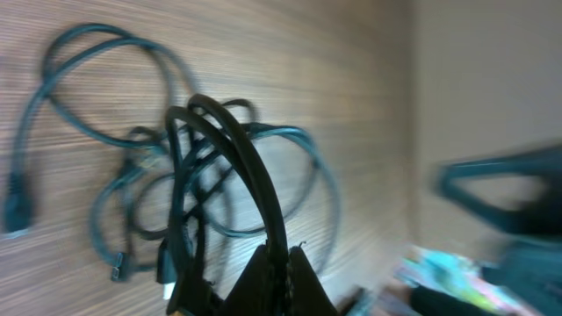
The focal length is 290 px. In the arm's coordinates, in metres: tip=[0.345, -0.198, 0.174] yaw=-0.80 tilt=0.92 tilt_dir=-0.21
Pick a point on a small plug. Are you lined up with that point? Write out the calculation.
Small plug: at (18, 205)
Going straight down, the gripper lands at: (102, 200)
Error right in the picture ≈ -0.049 m
Error up in the picture ≈ 0.003 m
Picture right, in the arm's axes = (cos(yaw), sin(yaw)) = (cos(-0.80), sin(-0.80)) = (0.697, -0.717)
Picture up, in the arm's axes = (-sin(yaw), cos(yaw)) = (0.717, 0.697)
Move = error right * picture right + error up * picture up = -0.049 * (0.697, -0.717) + 0.003 * (0.717, 0.697) = (-0.032, 0.037) m
Goal = tip + move = (0.345, -0.198) + (-0.032, 0.037) = (0.313, -0.161) m
Length of the move = sqrt((-0.032)^2 + 0.037^2) = 0.049 m
Lined up (within 0.02 m)? 0.049 >= 0.02, so no
